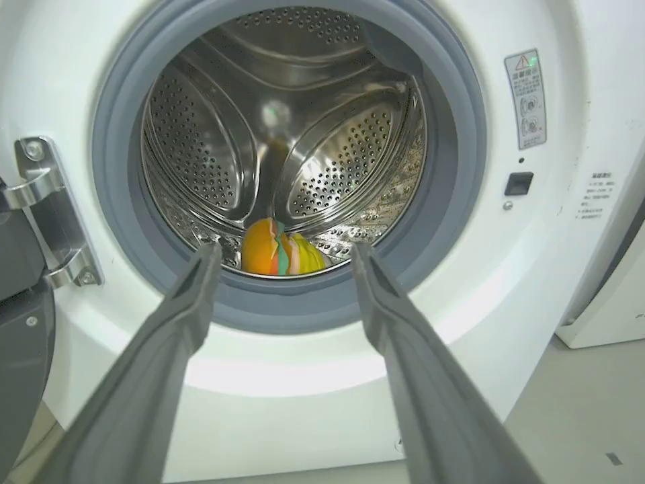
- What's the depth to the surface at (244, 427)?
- The surface at (244, 427) sits about 0.429 m away.
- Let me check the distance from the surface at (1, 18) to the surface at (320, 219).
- Around 0.621 m.
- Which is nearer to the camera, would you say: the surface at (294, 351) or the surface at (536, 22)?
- Pretty sure it's the surface at (536, 22).
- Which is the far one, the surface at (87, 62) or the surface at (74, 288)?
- the surface at (74, 288)
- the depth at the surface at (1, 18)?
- Somewhere near 0.181 m.
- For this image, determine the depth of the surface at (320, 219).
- It's roughly 0.761 m from the lens.
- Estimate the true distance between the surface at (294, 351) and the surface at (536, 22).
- The distance is about 0.385 m.
